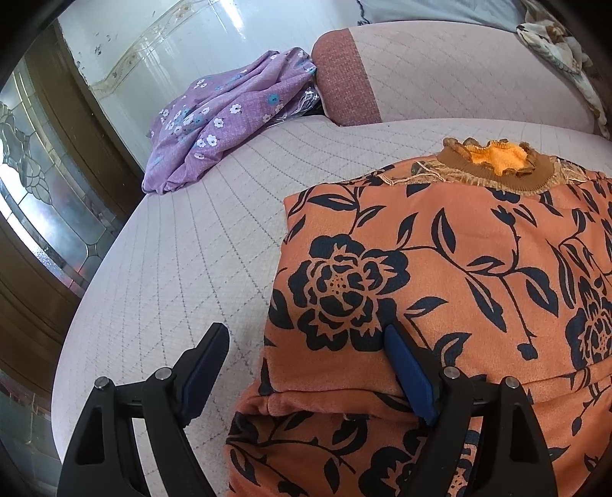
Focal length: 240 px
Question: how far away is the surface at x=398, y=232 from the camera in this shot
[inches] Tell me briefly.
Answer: Maybe 5.0 in.

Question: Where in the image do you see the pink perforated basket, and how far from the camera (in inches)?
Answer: I don't see the pink perforated basket anywhere in the frame.

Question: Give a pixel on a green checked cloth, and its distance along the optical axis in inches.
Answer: I don't see the green checked cloth anywhere in the frame.

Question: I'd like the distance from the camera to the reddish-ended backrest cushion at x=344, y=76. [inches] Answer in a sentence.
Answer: It's 12.6 in away.

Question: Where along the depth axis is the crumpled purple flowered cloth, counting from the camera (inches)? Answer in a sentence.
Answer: It's 14.0 in away.

